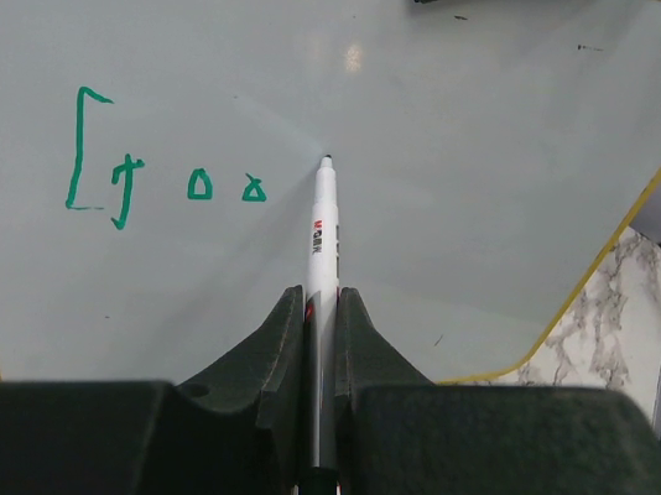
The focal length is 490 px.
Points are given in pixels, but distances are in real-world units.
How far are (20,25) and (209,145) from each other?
0.215 feet

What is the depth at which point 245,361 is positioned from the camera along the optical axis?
0.09 meters

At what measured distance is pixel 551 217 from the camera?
0.27 m

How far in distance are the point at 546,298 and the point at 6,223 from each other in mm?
308

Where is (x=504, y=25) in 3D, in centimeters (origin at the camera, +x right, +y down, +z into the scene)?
(6.8, -8.6, 18.4)

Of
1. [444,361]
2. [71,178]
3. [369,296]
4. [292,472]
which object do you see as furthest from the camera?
[444,361]

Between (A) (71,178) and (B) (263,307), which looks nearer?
(A) (71,178)

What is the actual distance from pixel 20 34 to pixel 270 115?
0.08 m

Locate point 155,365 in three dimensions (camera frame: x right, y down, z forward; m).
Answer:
(-0.088, 0.060, 0.248)

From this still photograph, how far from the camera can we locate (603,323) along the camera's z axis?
0.47 meters

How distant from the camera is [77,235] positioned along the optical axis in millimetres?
187

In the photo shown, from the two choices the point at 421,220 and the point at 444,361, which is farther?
the point at 444,361

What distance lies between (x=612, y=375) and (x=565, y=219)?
249 mm

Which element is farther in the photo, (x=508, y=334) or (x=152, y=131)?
(x=508, y=334)

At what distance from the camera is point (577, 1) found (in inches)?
7.34

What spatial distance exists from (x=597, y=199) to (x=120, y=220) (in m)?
0.25

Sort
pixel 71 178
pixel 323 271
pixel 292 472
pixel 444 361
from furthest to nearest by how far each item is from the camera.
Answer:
pixel 444 361 → pixel 71 178 → pixel 323 271 → pixel 292 472

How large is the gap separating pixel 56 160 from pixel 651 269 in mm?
594

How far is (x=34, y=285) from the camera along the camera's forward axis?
0.20 meters

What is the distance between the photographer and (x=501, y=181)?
0.784 feet

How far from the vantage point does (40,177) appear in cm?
16.8

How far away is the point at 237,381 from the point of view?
0.262 feet

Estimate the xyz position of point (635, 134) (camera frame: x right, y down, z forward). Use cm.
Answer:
(16.0, -5.9, 24.6)
